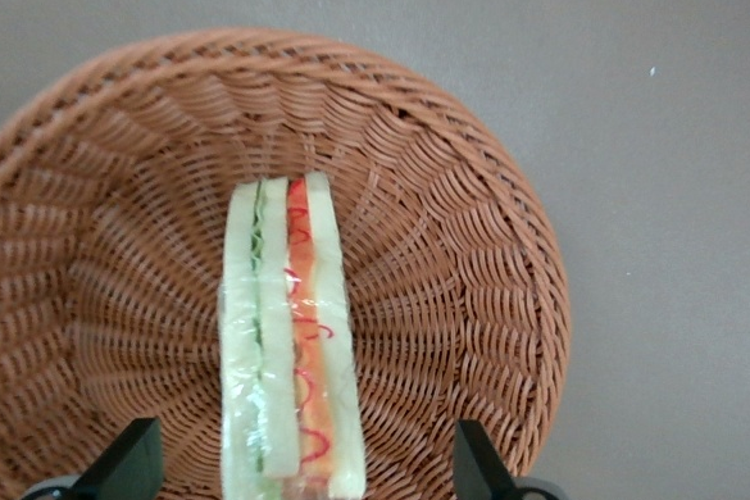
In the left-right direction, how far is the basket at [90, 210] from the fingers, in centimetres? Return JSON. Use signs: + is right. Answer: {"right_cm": -12.0}
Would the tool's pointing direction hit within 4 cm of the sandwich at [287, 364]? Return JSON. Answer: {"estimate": true}
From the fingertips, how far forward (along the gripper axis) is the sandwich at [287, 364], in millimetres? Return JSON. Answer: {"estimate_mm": 22}
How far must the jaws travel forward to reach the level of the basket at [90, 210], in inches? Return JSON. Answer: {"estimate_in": 4.1}
